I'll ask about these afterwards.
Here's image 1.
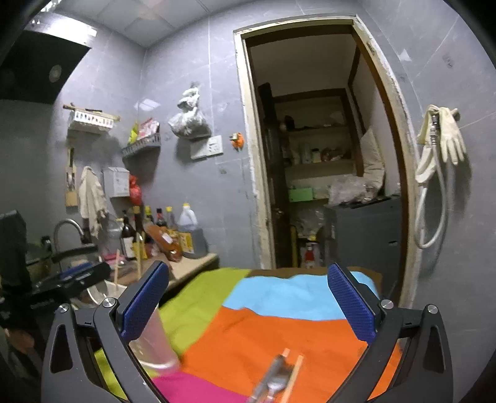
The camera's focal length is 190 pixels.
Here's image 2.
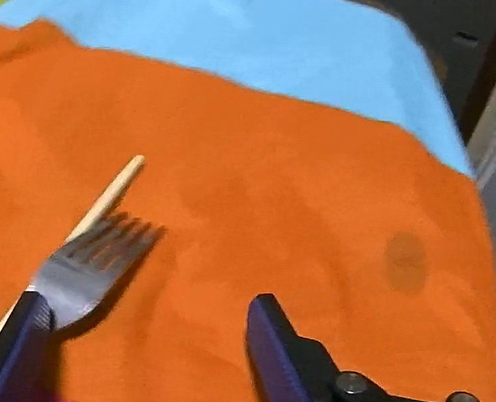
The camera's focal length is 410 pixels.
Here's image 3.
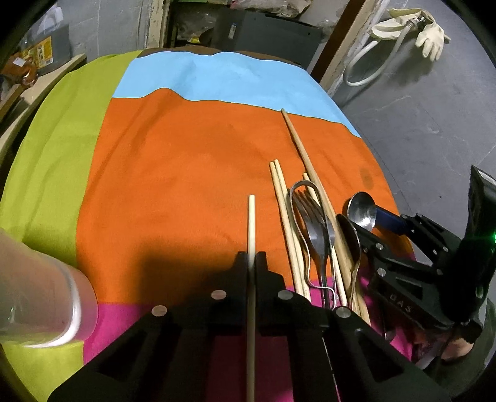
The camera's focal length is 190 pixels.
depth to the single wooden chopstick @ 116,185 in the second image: 16.8 centimeters.
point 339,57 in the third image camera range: 53.6 centimeters.
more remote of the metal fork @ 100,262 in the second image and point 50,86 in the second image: Point 50,86 in the second image.
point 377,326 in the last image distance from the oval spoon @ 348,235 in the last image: 9.1 centimeters.
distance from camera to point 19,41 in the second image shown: 22.0 centimeters.
